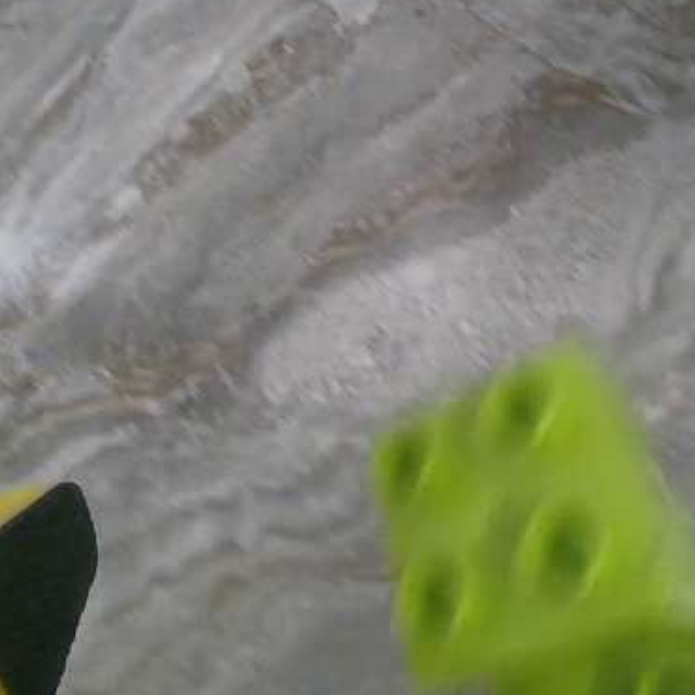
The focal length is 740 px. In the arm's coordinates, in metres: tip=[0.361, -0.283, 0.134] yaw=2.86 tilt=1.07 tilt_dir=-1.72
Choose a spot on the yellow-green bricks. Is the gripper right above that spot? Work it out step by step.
Yellow-green bricks: at (543, 543)
Spot straight below the gripper: (439, 529)
Gap right in the image ~ 0.013 m
Gap up in the image ~ -0.002 m
Image right, in the arm's axes = (cos(yaw), sin(yaw)) = (cos(2.86), sin(2.86)) = (-0.961, 0.278)
Image up, in the arm's axes = (-sin(yaw), cos(yaw)) = (-0.278, -0.961)
Move = gap right * image right + gap up * image up = 0.013 * (-0.961, 0.278) + (-0.002) * (-0.278, -0.961) = (-0.012, 0.006) m
Target = tip + move = (0.361, -0.283) + (-0.012, 0.006) = (0.349, -0.277) m
Length of the move = sqrt((-0.012)**2 + 0.006**2) = 0.013 m
Lined up (within 0.02 m)? 0.013 < 0.02, so yes
